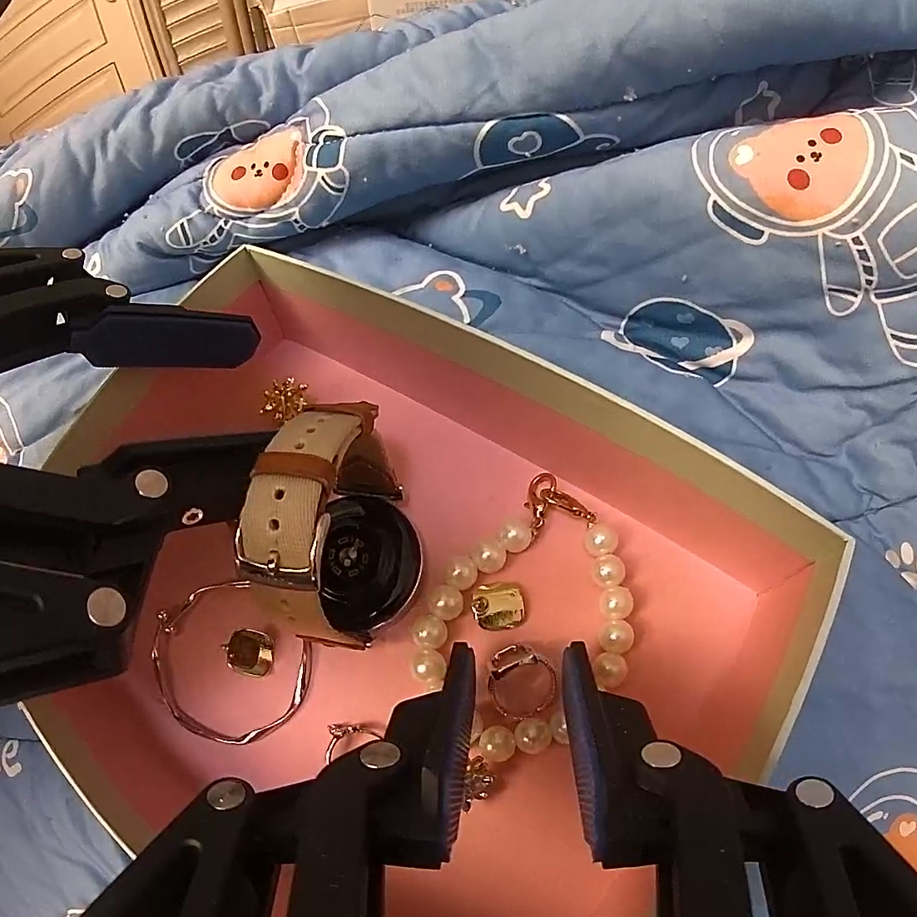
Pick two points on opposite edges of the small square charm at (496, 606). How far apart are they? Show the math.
Physical size ≈ 1.5 cm
Endpoints: (471, 609), (524, 603)
Apparent size = √((524 - 471)² + (609 - 603)²) = 53 px
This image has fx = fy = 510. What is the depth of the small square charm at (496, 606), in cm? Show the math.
Depth = focal length × physical size / apparent size = 510 × 1.5 / 53 = 14.4 cm
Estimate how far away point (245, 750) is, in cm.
12.4
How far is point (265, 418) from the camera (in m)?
0.164
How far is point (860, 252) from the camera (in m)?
0.110
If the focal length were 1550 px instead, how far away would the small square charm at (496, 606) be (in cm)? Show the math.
Depth = focal length × physical size / apparent size = 1550 × 1.5 / 53 = 43.9 cm
